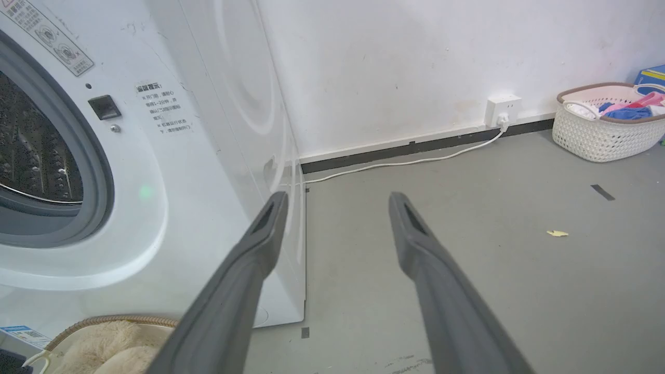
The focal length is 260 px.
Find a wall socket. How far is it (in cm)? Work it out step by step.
Pixel: (501, 110)
Opposite edges: (485, 111), (519, 111)
Span in the image = 519 - 485 = 34 px
Real span ≈ 10.8 cm
Depth = focal length * real span / span in the image = 260 * 10.8 / 34 = 82.6 cm
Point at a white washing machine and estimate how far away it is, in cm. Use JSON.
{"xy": [197, 156], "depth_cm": 25.7}
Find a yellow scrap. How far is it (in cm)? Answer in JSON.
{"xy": [557, 232], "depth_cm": 58.0}
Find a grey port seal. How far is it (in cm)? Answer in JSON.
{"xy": [96, 171], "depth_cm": 28.0}
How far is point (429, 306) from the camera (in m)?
0.073
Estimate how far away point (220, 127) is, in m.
0.265
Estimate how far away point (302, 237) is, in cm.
64.7
